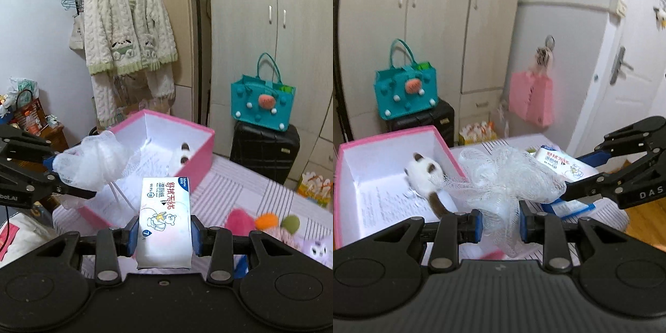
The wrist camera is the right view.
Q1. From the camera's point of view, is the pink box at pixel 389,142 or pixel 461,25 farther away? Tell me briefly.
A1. Pixel 461,25, by depth.

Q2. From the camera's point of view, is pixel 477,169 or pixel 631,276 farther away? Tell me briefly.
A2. Pixel 477,169, by depth.

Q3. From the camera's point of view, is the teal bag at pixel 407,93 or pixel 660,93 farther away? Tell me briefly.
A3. Pixel 660,93, by depth.

